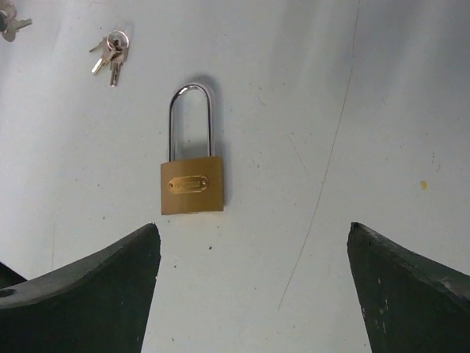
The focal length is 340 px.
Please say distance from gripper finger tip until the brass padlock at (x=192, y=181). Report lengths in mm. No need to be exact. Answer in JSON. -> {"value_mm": 139}
